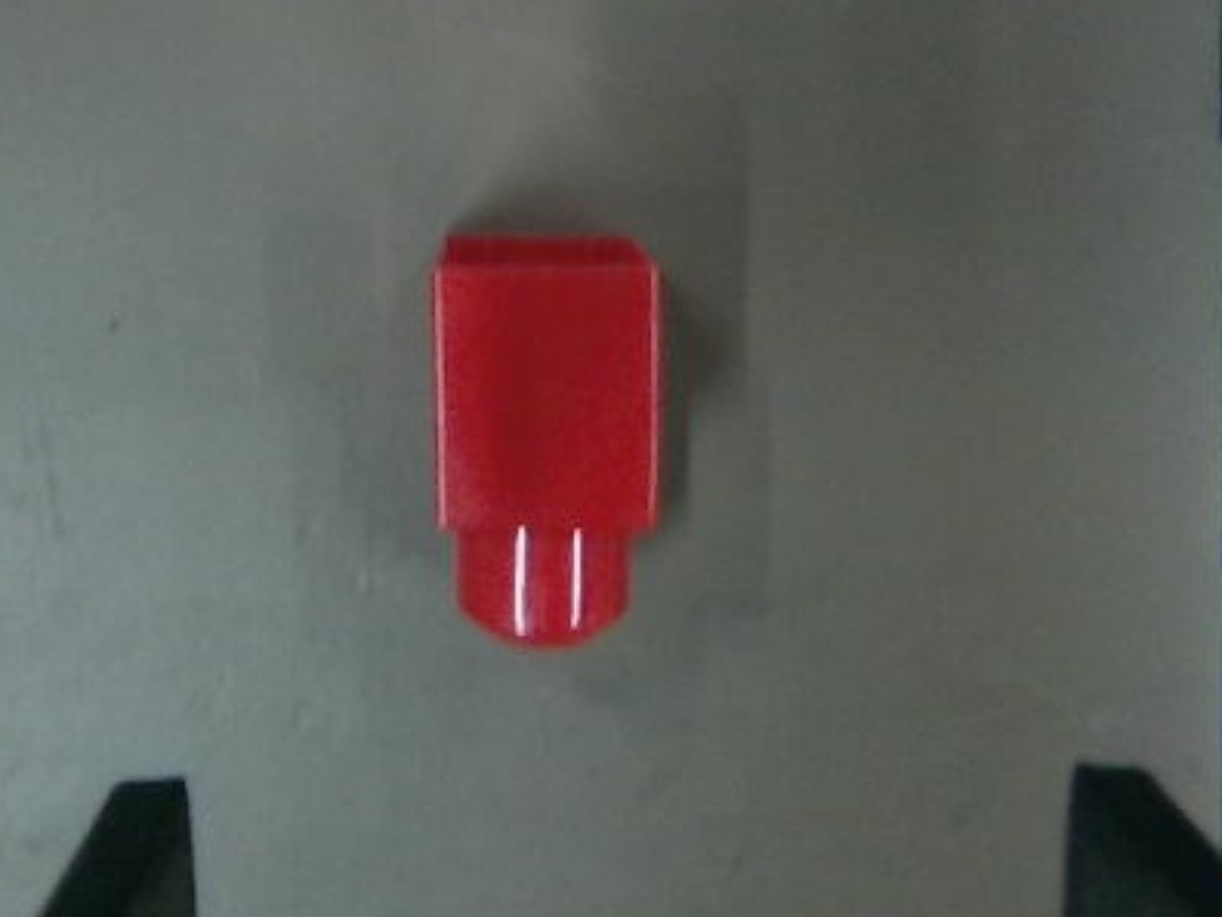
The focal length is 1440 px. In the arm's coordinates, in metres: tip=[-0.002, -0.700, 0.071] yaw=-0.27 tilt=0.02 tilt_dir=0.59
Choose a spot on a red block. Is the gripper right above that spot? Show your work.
Red block: at (553, 461)
Going straight down, the gripper lands at: (594, 656)
Gap right in the picture ≈ -0.005 m
Gap up in the picture ≈ 0.031 m
Picture right, in the arm's axes = (cos(yaw), sin(yaw)) = (cos(-0.27), sin(-0.27)) = (0.964, -0.267)
Picture up, in the arm's axes = (-sin(yaw), cos(yaw)) = (0.267, 0.964)
Move = gap right · picture right + gap up · picture up = -0.005 · (0.964, -0.267) + 0.031 · (0.267, 0.964) = (0.003, 0.031) m
Target = tip + move = (-0.002, -0.700) + (0.003, 0.031) = (0.001, -0.669) m
Length of the move = √(0.003² + 0.031²) = 0.031 m
Lined up (within 0.02 m)? 0.031 ≥ 0.02, so no
